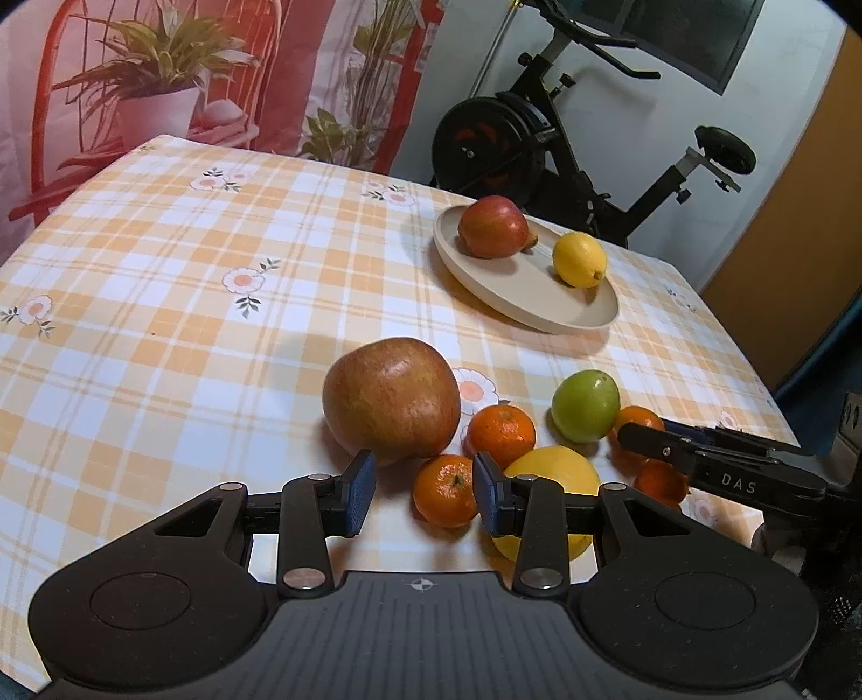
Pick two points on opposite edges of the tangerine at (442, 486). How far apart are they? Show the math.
True size: about 3.5 cm
Opposite edges: (439, 455), (447, 529)
Size in pixels = sqrt((447 - 439)^2 + (529 - 455)^2) = 74 px
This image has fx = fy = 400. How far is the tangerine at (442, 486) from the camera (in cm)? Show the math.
Distance = focal length * true size / size in pixels = 400 * 3.5 / 74 = 18.9 cm
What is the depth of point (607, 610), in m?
0.049
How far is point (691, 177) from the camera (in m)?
1.089
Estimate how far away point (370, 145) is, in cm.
90.4
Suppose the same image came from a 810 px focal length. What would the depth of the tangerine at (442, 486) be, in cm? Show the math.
Distance = focal length * true size / size in pixels = 810 * 3.5 / 74 = 38.3 cm
